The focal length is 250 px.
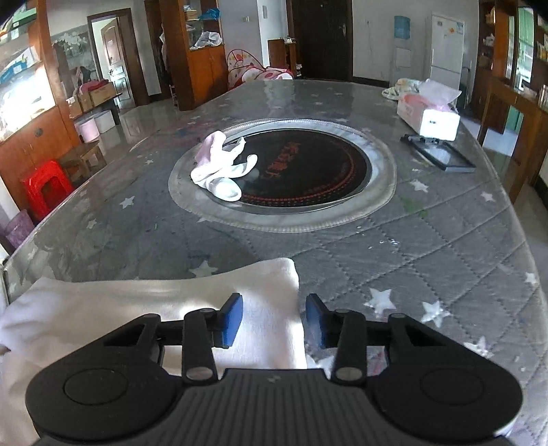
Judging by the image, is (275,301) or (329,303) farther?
(329,303)

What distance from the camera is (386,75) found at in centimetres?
313.7

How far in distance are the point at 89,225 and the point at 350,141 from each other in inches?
16.03

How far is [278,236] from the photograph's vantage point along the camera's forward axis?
0.768ft

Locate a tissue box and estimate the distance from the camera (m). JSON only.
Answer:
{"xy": [428, 113], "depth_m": 0.346}

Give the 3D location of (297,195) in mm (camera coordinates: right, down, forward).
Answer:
(27, -46, 281)

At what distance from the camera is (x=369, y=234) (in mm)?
226

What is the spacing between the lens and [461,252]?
0.198 metres

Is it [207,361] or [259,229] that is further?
[259,229]

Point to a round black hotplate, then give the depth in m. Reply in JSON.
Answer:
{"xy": [308, 172], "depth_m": 0.318}

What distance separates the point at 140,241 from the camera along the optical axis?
9.59 inches

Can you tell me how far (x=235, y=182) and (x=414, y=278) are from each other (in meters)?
0.229

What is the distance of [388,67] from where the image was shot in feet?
9.903

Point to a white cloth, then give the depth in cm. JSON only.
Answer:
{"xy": [164, 309], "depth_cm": 16.1}

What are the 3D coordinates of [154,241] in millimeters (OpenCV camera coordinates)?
(-122, 5, 242)

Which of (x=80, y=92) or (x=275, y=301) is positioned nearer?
(x=275, y=301)

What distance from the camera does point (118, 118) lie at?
3.142m

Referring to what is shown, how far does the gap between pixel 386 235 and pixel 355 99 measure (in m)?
0.492

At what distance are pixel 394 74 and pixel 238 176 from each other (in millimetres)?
4081

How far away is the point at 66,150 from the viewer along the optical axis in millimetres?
1448
